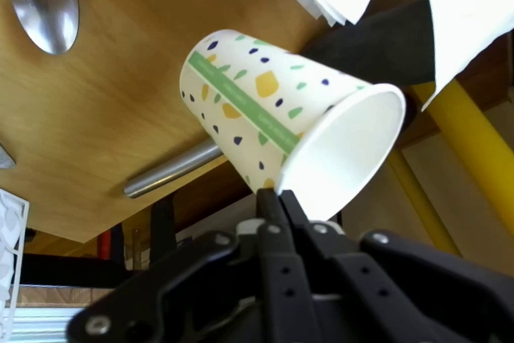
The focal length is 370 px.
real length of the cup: 4.9 inches.
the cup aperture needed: 2.7 inches.
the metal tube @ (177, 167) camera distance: 15.3 inches.
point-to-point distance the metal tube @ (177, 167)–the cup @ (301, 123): 9.8 inches.
